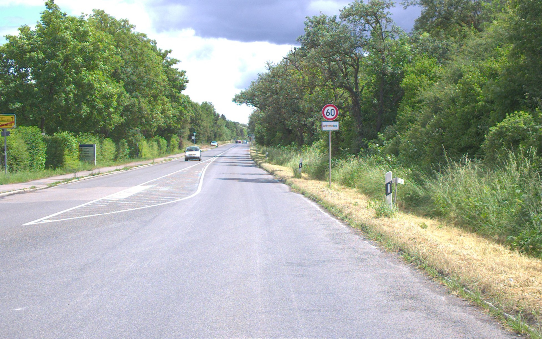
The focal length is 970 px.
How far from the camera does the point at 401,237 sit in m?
15.3

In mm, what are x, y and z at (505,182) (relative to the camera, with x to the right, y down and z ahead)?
(4337, 289, 17745)

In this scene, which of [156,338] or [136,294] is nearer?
[156,338]

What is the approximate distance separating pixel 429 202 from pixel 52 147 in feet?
116

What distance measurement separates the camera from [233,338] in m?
7.79

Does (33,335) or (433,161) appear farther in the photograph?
(433,161)

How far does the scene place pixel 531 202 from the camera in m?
16.1

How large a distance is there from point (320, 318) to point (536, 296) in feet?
6.91

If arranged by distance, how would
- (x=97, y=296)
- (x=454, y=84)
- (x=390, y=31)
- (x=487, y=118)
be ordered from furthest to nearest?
(x=390, y=31), (x=454, y=84), (x=487, y=118), (x=97, y=296)

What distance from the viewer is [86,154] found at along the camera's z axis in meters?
68.3

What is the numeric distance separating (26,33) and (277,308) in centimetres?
5032

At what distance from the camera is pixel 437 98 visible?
3409cm

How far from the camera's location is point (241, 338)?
7835 millimetres

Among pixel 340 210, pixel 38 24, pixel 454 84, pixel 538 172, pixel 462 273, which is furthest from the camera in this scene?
pixel 38 24

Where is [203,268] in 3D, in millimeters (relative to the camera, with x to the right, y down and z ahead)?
(-837, 1292, 12325)

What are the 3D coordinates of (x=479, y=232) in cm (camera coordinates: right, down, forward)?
(381, 119, 1754)

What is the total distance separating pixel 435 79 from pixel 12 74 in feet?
96.2

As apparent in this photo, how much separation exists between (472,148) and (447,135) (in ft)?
2.88

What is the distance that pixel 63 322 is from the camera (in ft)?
27.7

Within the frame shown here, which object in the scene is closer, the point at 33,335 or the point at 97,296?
the point at 33,335

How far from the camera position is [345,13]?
46.7 meters

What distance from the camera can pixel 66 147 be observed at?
5961 cm

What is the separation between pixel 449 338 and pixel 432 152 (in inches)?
956
